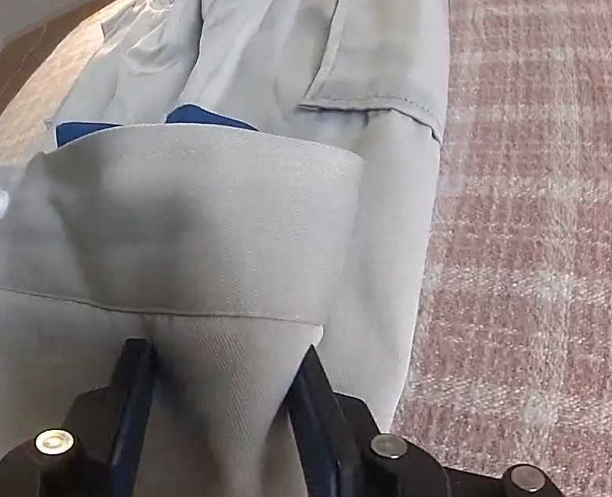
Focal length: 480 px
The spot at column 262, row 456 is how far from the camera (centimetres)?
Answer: 10.5
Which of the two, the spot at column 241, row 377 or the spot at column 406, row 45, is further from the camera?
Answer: spot at column 406, row 45
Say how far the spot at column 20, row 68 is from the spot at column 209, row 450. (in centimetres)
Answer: 227.0
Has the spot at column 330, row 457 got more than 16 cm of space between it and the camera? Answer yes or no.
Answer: No.
